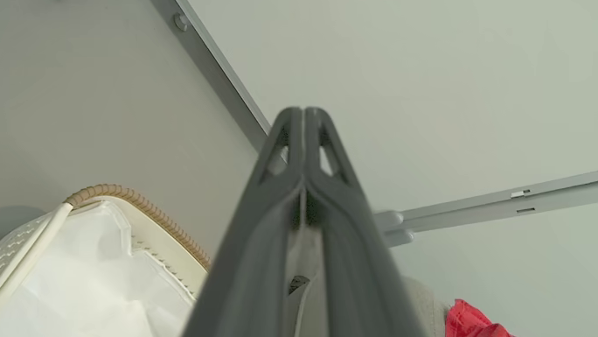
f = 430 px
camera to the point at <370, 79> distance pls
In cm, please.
approx. 74.7 centimeters
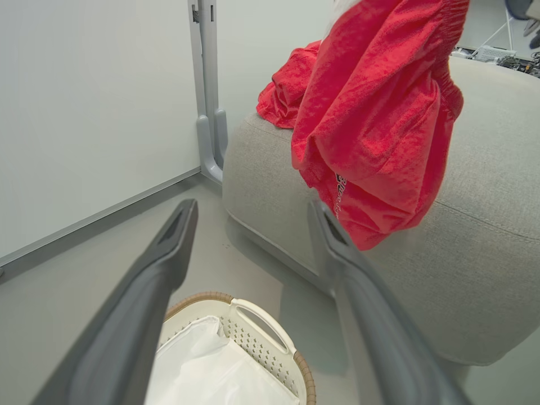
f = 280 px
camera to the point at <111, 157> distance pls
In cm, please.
approx. 59.9 centimeters
